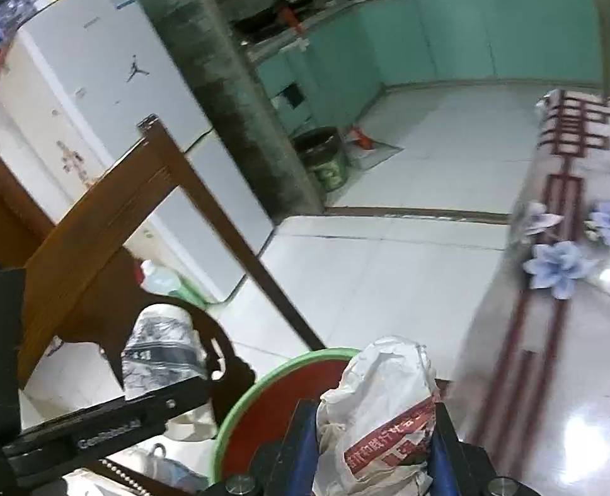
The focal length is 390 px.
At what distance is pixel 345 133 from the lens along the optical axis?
2.023 metres

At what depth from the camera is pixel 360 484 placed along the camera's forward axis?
0.086m

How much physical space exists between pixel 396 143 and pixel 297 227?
2.454 feet

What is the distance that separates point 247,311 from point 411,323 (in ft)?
2.340

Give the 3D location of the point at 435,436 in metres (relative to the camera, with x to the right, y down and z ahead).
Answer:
(0.035, 0.051, 0.092)

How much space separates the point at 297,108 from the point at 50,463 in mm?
2084

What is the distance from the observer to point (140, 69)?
127.0 cm

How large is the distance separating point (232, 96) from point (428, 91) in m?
1.502

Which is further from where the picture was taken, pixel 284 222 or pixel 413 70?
pixel 413 70

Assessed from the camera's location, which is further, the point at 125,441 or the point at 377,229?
the point at 377,229

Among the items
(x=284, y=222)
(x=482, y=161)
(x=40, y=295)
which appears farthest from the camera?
(x=284, y=222)

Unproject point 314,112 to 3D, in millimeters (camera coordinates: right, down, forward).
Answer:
(35, -765, 2106)

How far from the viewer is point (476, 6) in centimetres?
188.9

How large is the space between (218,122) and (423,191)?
0.983m

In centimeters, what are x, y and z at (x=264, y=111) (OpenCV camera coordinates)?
(-18.3, -57.5, 157.1)

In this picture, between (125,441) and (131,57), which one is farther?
(131,57)

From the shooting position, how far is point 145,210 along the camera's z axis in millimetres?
469

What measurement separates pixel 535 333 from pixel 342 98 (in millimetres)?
2293

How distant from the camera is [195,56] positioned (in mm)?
1472

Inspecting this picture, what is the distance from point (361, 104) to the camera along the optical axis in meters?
2.492

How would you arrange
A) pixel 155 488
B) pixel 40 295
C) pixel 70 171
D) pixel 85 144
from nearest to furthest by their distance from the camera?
1. pixel 40 295
2. pixel 155 488
3. pixel 85 144
4. pixel 70 171

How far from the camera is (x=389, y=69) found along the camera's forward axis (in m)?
2.566

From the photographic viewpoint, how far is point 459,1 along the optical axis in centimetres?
192.0
